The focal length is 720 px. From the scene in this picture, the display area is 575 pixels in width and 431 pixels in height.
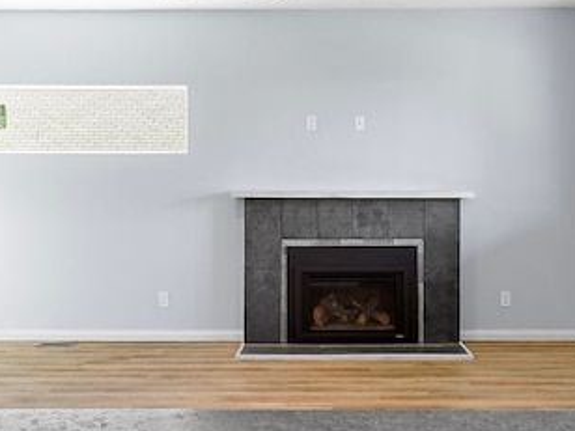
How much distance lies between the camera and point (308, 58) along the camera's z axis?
18.3 ft

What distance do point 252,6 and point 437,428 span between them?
479 cm

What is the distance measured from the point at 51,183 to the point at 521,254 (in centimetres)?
369

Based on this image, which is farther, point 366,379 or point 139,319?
point 139,319

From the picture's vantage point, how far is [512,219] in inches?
219

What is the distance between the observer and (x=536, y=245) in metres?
5.55

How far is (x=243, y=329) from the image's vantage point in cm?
559

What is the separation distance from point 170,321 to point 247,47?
7.25ft

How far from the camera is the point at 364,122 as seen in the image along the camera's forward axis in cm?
556

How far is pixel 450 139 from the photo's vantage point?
5.55 m

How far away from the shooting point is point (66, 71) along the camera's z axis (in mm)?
5633

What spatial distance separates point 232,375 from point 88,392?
0.89 metres

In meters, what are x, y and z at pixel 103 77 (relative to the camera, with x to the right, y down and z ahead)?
(-1.42, -1.07, 5.63)

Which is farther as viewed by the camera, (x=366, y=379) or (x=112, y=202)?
(x=112, y=202)

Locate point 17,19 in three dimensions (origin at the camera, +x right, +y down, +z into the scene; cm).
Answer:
(-207, -151, 561)

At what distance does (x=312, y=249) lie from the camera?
5526 mm

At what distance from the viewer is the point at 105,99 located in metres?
5.72

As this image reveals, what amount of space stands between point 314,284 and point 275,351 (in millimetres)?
618

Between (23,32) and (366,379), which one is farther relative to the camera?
(23,32)

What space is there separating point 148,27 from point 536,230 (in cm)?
340

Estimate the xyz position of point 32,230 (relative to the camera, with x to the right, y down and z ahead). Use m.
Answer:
(-1.97, 0.11, 5.70)
